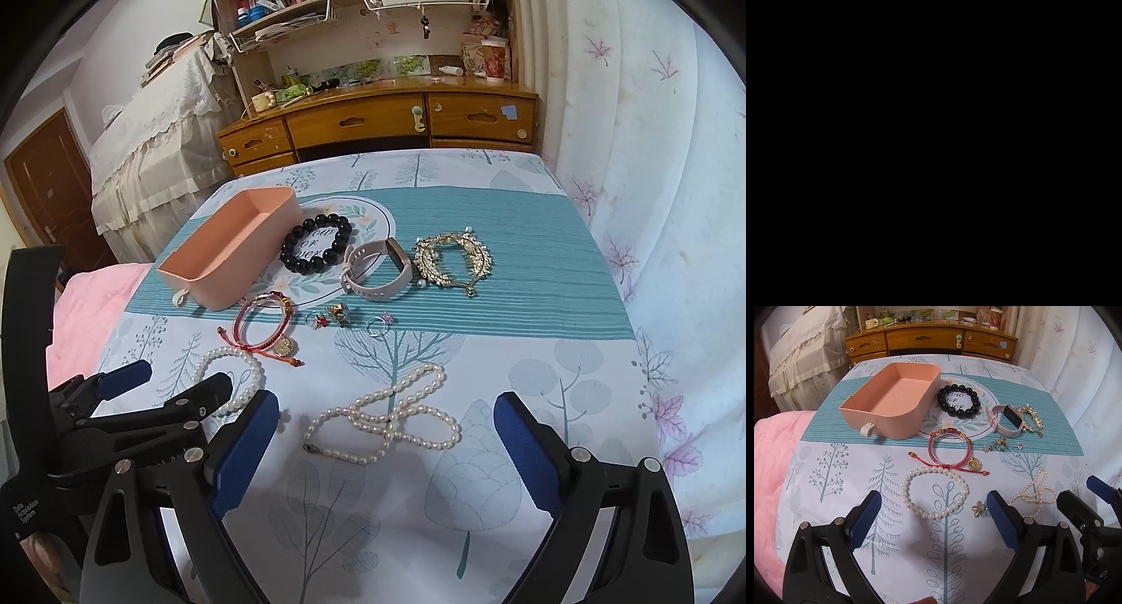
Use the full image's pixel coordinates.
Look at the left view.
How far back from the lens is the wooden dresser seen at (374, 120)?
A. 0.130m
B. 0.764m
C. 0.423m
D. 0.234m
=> B
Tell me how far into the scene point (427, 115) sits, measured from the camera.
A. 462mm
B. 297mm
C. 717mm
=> C
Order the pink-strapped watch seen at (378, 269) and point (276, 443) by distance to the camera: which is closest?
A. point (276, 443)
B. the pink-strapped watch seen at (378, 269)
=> A
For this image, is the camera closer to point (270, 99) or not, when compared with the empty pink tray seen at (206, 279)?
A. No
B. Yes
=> A
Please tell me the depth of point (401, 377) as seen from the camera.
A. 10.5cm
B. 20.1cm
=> B
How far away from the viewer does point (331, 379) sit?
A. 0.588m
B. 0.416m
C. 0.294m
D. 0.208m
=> D
